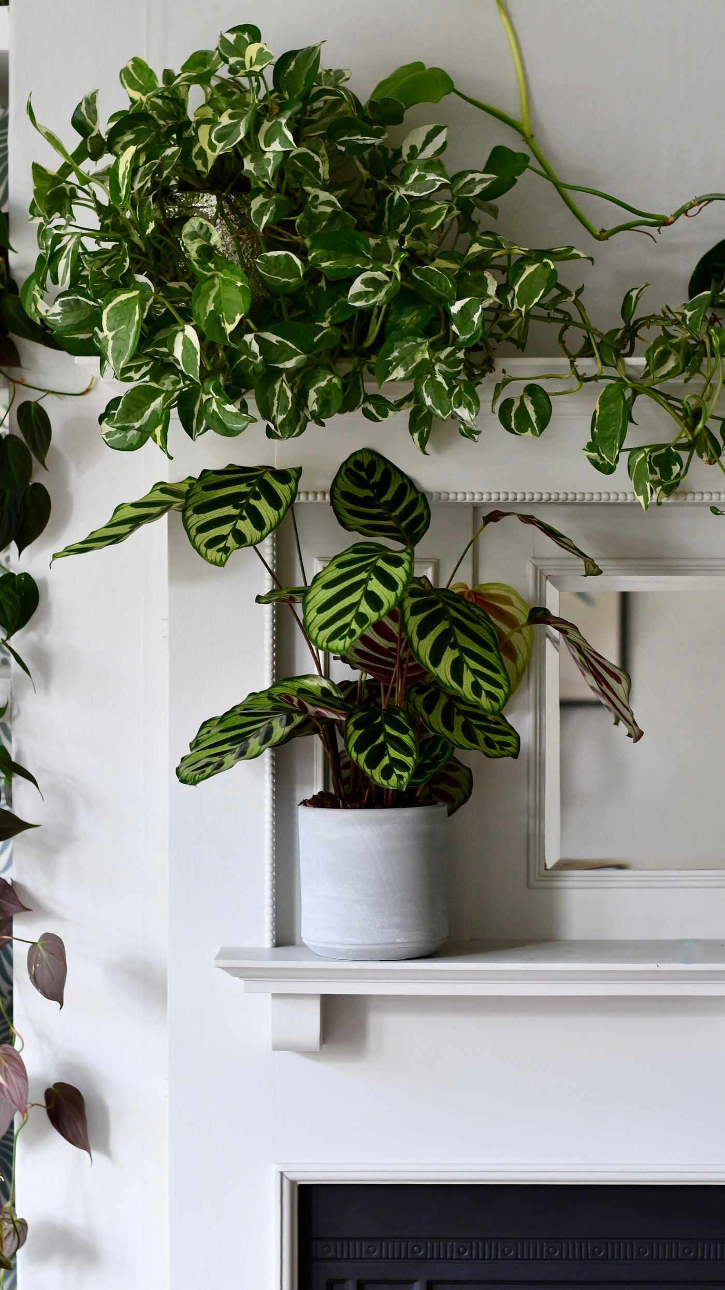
Estimate how far from the lens the textured concrete pot located at (373, 881) is. Roughly is fine.
4 ft
narrower than 0.7 ft, the textured concrete pot located at (373, 881)? Reply YES or NO.
YES
What's the distance from my viewpoint to the leaf with dark green stripe located at (132, 517)? Roughly is fine.
4 ft
